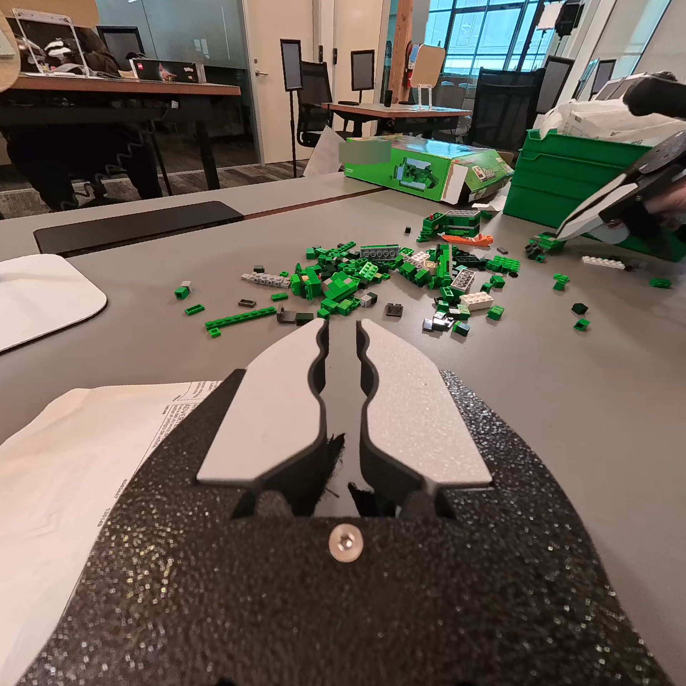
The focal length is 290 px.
If I'm looking through this camera, how far away is the surface at column 65, row 342? I need it in metres.

0.23 meters

Depth reading at the surface at column 81, row 158? I need it in metres.

1.24 meters

how much further back is the surface at column 507, row 139 compared to the surface at column 64, row 88
I need it in metres.

0.80 meters

Compare the surface at column 117, row 125 with the surface at column 147, row 40: which one is closer to the camera?

the surface at column 117, row 125

From the camera, how far is the surface at column 133, row 40? I need it in metres.

1.77 meters

How far apart, point to point, are the surface at column 65, row 342 and the surface at column 507, row 139? I need it in metres.

2.43 meters

Estimate the true distance between the surface at column 147, row 40 and the surface at column 64, row 88. I need it in metres.

2.53 meters

